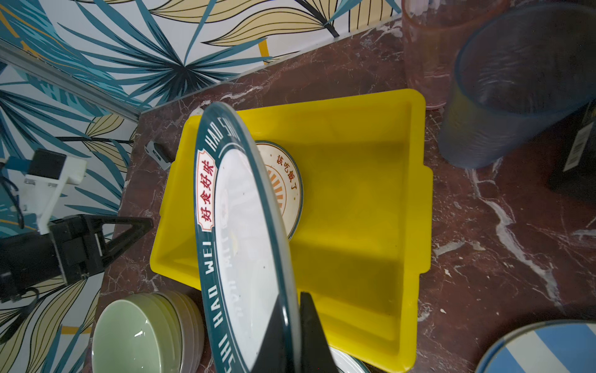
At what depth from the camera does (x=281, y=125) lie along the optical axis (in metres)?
0.317

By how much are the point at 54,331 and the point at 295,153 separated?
2.372 ft

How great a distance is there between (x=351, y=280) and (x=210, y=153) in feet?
0.774

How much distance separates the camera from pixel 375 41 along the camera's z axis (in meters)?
0.357

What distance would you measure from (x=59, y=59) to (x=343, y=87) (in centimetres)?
67.6

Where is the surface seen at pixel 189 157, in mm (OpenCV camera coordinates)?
(-184, -42, 373)

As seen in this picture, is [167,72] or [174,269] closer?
[174,269]

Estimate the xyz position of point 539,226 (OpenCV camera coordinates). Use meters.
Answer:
(0.264, 0.044, 0.223)

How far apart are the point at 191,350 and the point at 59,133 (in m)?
0.623

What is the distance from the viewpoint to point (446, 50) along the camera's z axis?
0.634 ft

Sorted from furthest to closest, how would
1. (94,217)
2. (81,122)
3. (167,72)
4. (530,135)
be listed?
(81,122)
(167,72)
(94,217)
(530,135)

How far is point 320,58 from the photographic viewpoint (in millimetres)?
400

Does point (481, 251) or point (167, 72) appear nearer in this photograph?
point (481, 251)

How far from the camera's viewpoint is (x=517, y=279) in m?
0.221

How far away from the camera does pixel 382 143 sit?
12.11 inches

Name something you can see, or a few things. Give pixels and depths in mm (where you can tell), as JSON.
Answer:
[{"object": "pink tumbler", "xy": [425, 48], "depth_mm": 200}, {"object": "blue tumbler", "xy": [516, 81]}]

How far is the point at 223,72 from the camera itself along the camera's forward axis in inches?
20.44

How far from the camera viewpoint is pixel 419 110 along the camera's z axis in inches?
8.19
